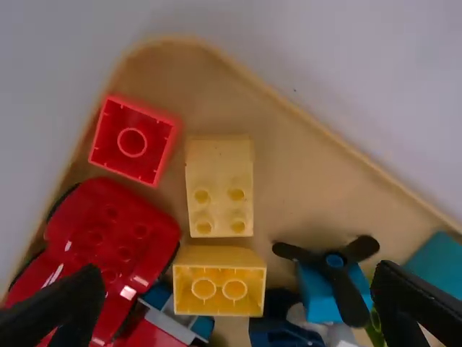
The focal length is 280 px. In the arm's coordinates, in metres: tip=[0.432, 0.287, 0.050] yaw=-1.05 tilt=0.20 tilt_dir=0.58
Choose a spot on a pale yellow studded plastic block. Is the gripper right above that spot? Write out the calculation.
Pale yellow studded plastic block: pixel (219, 184)
Where the gripper would land: (239, 221)
Gap right in the picture ~ -0.009 m
Gap up in the picture ~ 0.019 m
Picture right, in the arm's axes = (cos(yaw), sin(yaw)) = (cos(-1.05), sin(-1.05)) = (0.498, -0.867)
Picture up, in the arm's axes = (-sin(yaw), cos(yaw)) = (0.867, 0.498)
Move = gap right * picture right + gap up * picture up = -0.009 * (0.498, -0.867) + 0.019 * (0.867, 0.498) = (0.012, 0.017) m
New position = tip + move = (0.432, 0.287) + (0.012, 0.017) = (0.444, 0.304) m
Length of the move = sqrt(0.012**2 + 0.017**2) = 0.021 m
Lined up (within 0.02 m)? 0.021 >= 0.02, so no
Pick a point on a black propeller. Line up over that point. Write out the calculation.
Black propeller: pixel (346, 293)
Where the gripper would land: (239, 221)
Gap right in the picture ~ 0.052 m
Gap up in the picture ~ -0.031 m
Picture right, in the arm's axes = (cos(yaw), sin(yaw)) = (cos(-1.05), sin(-1.05)) = (0.498, -0.867)
Picture up, in the arm's axes = (-sin(yaw), cos(yaw)) = (0.867, 0.498)
Move = gap right * picture right + gap up * picture up = 0.052 * (0.498, -0.867) + (-0.031) * (0.867, 0.498) = (-0.001, -0.061) m
New position = tip + move = (0.432, 0.287) + (-0.001, -0.061) = (0.431, 0.226) m
Length of the move = sqrt((-0.001)**2 + (-0.061)**2) = 0.061 m
Already lined up (within 0.02 m)? 0.061 >= 0.02, so no
